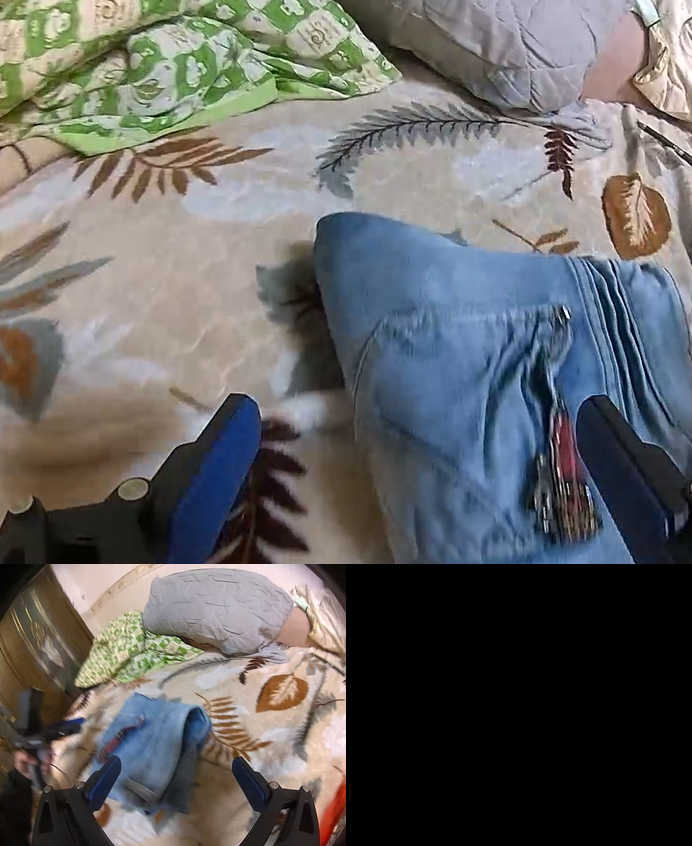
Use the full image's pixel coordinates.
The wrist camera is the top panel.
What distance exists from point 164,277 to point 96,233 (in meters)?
0.06

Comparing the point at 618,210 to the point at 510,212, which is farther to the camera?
the point at 618,210

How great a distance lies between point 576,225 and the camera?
35.9 centimetres

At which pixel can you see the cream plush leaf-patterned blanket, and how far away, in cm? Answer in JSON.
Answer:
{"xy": [61, 289], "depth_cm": 22.1}

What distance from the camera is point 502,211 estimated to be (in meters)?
0.34

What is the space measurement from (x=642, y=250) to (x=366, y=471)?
0.35 m

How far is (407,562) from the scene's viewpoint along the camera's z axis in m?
0.15

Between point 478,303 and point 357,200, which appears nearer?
point 478,303

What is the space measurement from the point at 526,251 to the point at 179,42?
331 millimetres

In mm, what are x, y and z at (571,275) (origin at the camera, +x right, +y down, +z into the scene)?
(125, -4, 221)

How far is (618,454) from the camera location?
78mm

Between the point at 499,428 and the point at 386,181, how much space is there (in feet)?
0.74

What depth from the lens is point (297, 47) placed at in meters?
0.37

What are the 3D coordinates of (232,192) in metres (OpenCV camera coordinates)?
(-0.080, -0.061, 0.293)

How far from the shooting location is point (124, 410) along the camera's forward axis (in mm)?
192

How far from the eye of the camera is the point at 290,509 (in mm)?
184

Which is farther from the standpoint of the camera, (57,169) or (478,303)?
(57,169)

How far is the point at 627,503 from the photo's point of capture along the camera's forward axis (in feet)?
0.23
